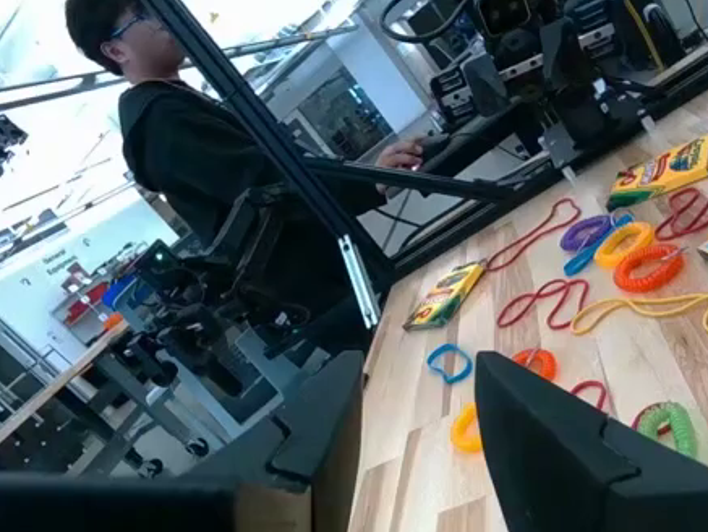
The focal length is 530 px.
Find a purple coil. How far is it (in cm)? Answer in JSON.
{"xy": [587, 229], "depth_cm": 53.9}
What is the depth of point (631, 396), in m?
0.33
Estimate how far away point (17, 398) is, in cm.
354.7
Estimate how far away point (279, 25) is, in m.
4.30
